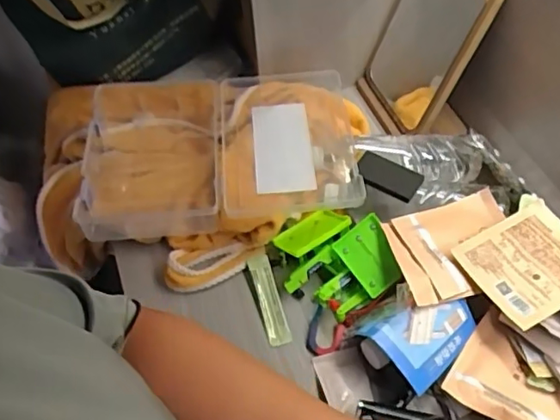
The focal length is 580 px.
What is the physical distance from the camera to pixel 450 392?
54.5 cm

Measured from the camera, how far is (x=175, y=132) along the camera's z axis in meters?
0.802

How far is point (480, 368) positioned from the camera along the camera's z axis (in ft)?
1.855

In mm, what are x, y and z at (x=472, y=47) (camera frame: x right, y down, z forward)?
(219, -184, 647)

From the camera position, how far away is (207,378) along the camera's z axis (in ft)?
1.241

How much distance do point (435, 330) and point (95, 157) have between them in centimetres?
46.7

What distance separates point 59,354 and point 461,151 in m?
0.561

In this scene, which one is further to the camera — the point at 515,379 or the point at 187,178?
the point at 187,178

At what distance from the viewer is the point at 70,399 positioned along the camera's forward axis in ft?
0.904

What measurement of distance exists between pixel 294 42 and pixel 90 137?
0.424 metres

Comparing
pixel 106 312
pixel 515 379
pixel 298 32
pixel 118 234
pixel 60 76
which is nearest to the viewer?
pixel 106 312

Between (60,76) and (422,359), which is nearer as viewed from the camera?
(422,359)

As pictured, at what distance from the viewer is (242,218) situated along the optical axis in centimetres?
64.0

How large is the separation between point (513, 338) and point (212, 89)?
495mm

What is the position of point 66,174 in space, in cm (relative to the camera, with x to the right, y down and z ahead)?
(-29.0, -4.9, 79.2)

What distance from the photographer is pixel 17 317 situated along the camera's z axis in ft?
0.971

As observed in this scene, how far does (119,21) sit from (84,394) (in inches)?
24.94

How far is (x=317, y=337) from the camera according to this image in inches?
24.35

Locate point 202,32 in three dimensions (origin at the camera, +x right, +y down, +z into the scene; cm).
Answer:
(-11.4, -26.1, 85.1)

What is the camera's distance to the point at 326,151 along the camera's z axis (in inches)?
28.82

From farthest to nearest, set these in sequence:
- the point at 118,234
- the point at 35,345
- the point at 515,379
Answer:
the point at 118,234 → the point at 515,379 → the point at 35,345

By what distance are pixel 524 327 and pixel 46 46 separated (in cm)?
67.9

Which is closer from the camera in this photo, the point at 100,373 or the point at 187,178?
the point at 100,373
